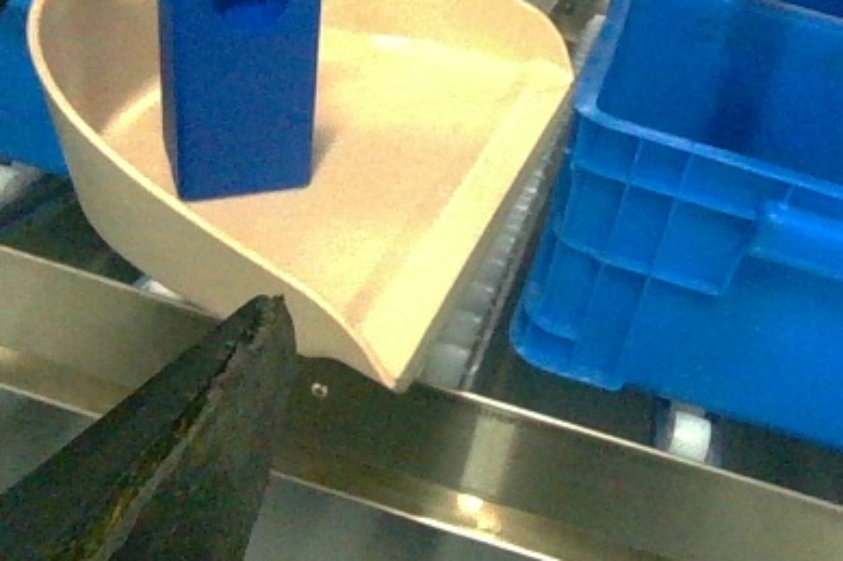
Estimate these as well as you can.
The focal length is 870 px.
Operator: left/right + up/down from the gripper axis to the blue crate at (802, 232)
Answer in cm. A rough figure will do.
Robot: You'd move 12 centimetres to the right and 18 centimetres down.
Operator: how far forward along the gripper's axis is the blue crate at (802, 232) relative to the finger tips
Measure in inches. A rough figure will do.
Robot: Still 11 inches.
